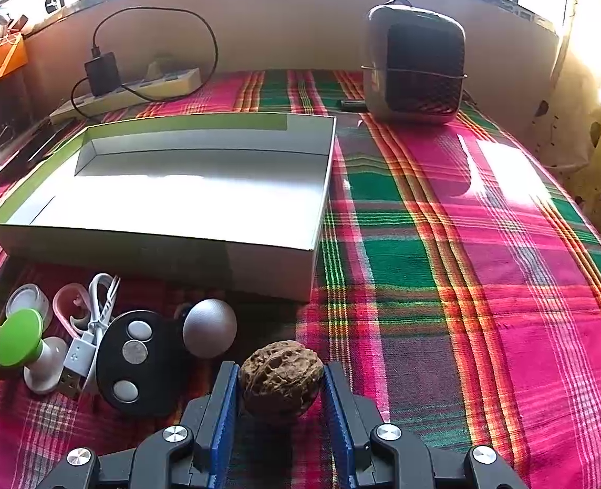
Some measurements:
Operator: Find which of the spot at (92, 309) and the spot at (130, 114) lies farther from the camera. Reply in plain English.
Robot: The spot at (130, 114) is further.
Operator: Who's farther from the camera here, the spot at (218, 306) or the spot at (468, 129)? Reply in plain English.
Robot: The farther one is the spot at (468, 129).
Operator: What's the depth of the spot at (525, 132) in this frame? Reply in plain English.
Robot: It's 55.6 cm away.
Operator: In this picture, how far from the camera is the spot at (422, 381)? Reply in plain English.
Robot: Somewhere near 12.6 cm.
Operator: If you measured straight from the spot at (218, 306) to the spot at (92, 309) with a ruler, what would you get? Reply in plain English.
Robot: 5.9 cm
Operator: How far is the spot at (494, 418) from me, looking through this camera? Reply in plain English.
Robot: Roughly 11.1 cm.
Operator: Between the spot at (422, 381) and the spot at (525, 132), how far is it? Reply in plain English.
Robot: ~69.3 cm
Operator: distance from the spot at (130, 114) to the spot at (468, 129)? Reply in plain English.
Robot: Somewhere around 44.2 cm.
